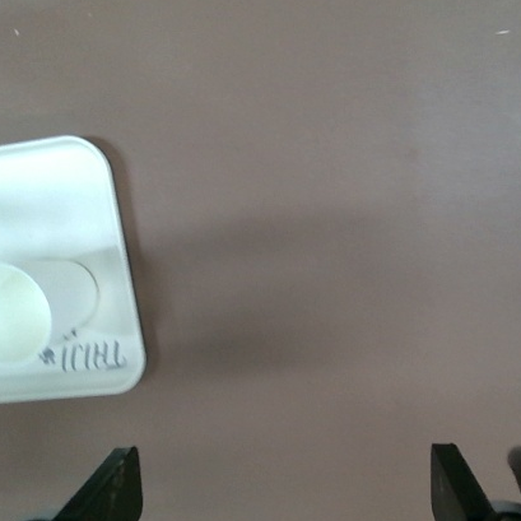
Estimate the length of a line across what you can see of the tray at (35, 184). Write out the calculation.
True size ~ 22.7 cm
Opposite edges: (7, 146), (28, 400)
Size in the image = sqrt((28 - 7)**2 + (400 - 146)**2) = 255 px
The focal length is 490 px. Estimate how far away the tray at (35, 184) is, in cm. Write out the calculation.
Distance = focal length * true size / size in the image = 490 * 22.7 / 255 = 43.6 cm
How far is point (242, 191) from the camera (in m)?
0.400
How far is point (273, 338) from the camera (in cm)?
41.8
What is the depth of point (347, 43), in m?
0.373
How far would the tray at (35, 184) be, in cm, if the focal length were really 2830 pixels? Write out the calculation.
Distance = focal length * true size / size in the image = 2830 * 22.7 / 255 = 251.9 cm
